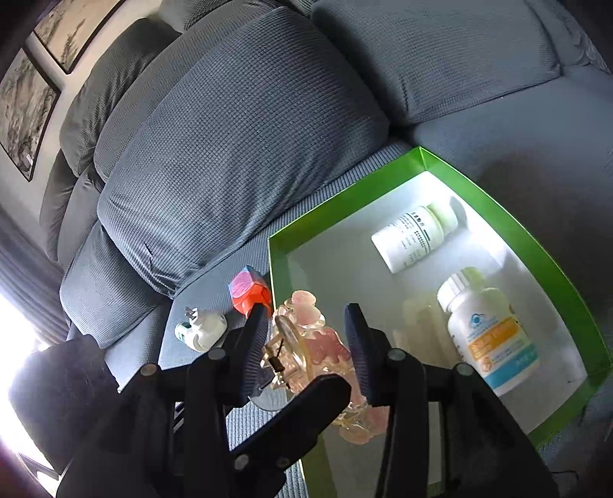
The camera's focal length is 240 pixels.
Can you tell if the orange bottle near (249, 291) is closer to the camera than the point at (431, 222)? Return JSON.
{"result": false}

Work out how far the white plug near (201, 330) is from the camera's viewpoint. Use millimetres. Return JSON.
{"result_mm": 313}

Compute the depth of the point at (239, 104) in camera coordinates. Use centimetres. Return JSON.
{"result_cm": 30.5}

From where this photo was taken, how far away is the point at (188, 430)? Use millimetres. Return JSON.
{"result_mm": 43}

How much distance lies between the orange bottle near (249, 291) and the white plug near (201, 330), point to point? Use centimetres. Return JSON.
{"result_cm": 10.7}

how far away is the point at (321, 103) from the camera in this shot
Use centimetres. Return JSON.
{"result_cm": 31.5}

